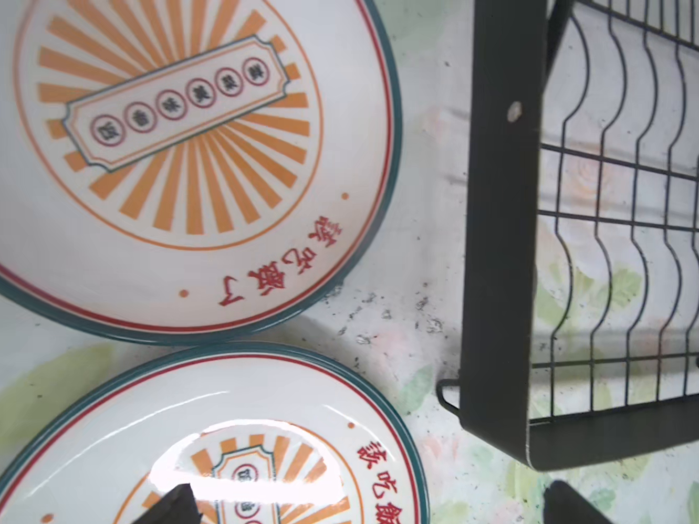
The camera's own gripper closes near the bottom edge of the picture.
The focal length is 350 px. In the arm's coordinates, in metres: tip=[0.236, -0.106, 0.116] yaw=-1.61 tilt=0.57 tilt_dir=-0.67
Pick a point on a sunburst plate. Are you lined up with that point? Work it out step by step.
Sunburst plate: pixel (100, 491)
Where the gripper would land: (303, 405)
Error right in the picture ≈ -0.091 m
Error up in the picture ≈ -0.030 m
Picture right, in the arm's axes = (cos(yaw), sin(yaw)) = (cos(-1.61), sin(-1.61)) = (-0.039, -0.999)
Picture up, in the arm's axes = (-sin(yaw), cos(yaw)) = (0.999, -0.039)
Move = error right × picture right + error up × picture up = -0.091 × (-0.039, -0.999) + (-0.030) × (0.999, -0.039) = (-0.026, 0.092) m
Goal = tip + move = (0.236, -0.106) + (-0.026, 0.092) = (0.210, -0.014) m
Length of the move = √((-0.026)² + 0.092²) = 0.096 m
Lined up (within 0.02 m)? 0.096 ≥ 0.02, so no
